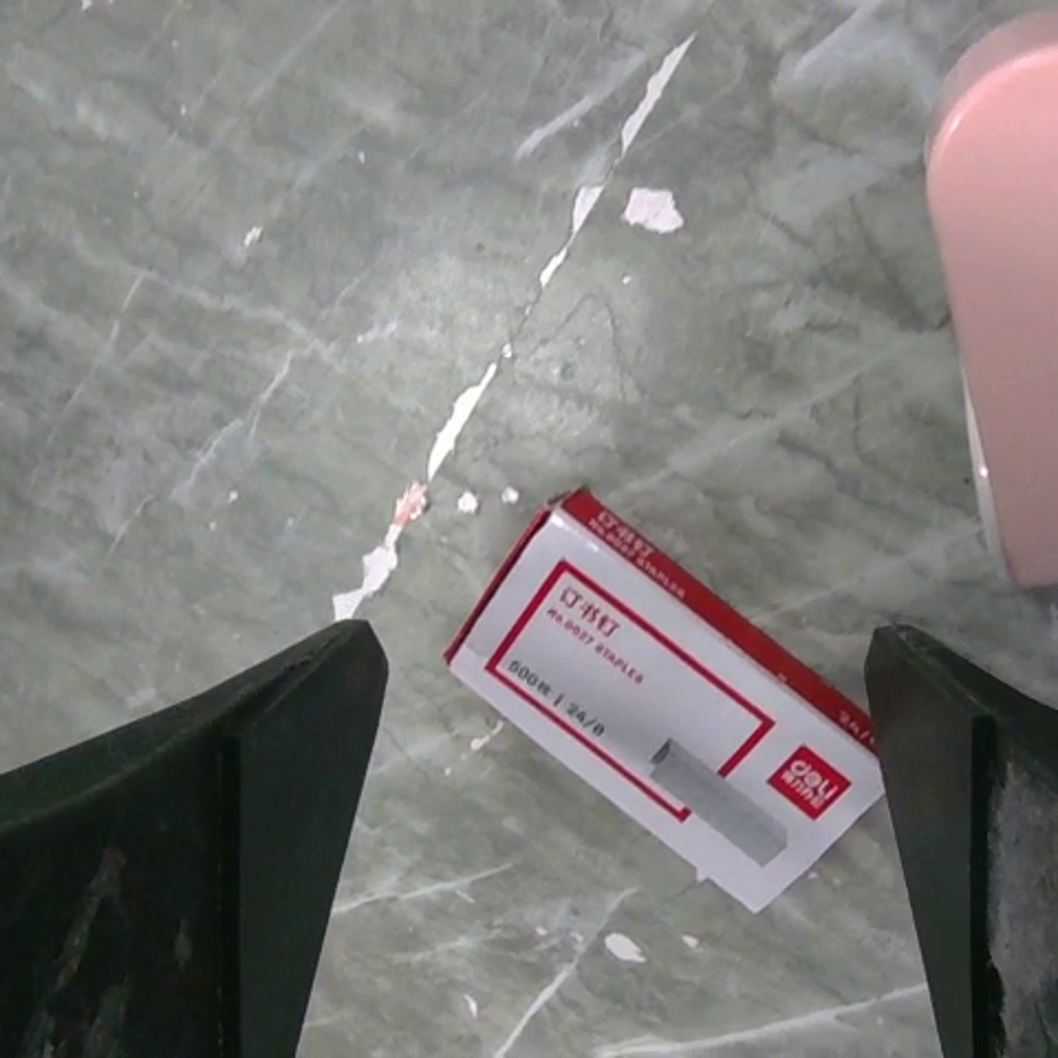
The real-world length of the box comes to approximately 7 centimetres.
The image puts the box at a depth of 16 centimetres.
